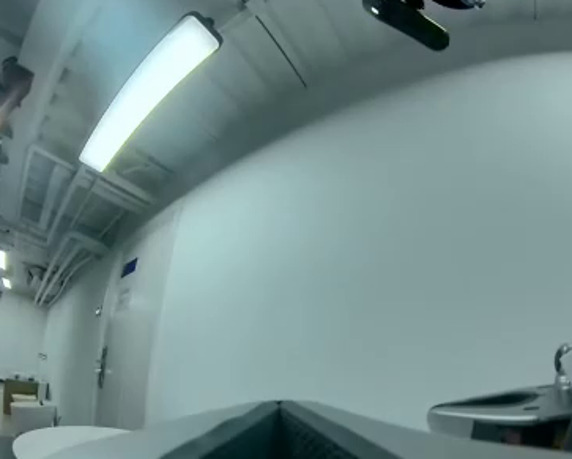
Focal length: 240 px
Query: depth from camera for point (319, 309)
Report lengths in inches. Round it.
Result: 24 inches
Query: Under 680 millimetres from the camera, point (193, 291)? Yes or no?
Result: No
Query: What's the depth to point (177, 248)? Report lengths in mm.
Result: 1065 millimetres
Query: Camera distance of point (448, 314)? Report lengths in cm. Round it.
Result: 44 centimetres
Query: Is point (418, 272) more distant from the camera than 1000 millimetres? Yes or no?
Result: No
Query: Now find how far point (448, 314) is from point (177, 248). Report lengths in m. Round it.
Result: 1.07 metres
